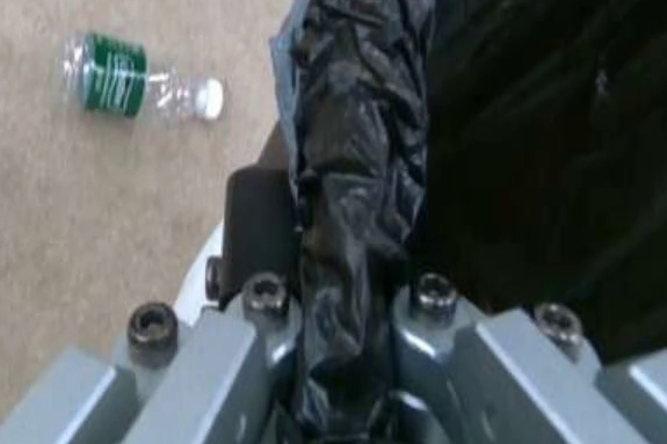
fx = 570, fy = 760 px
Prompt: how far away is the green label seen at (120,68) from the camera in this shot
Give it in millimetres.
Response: 541 millimetres

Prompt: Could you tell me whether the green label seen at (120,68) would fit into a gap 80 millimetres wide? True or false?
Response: True

